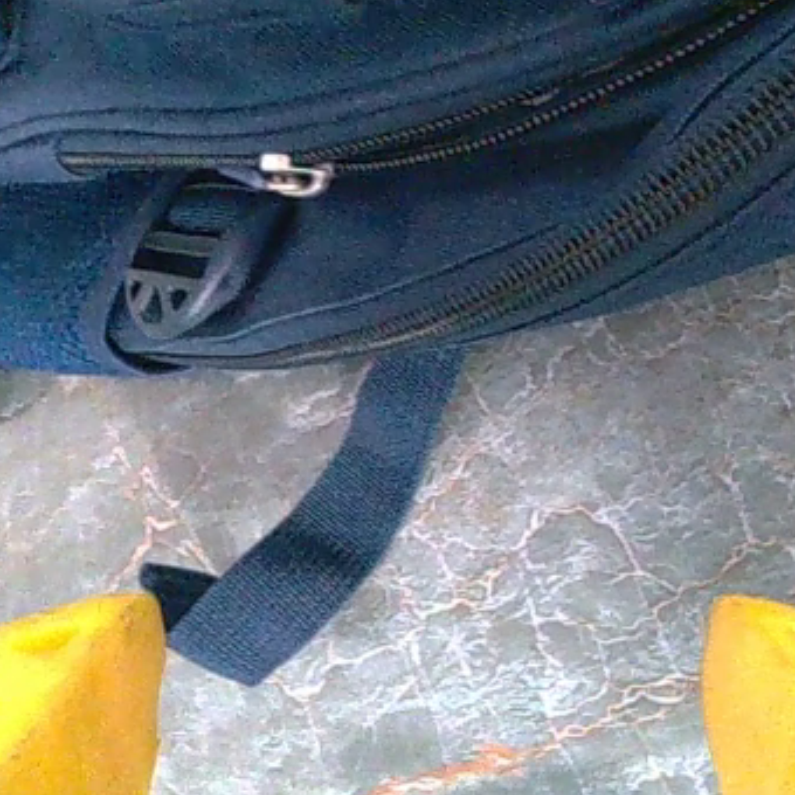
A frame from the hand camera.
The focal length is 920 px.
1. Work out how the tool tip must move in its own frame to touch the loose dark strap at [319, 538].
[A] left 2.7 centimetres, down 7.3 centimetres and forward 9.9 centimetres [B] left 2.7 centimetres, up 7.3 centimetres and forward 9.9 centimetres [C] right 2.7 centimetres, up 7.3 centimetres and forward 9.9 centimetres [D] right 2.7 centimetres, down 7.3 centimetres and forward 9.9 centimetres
A
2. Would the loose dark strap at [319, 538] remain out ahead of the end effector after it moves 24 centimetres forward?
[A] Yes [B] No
B
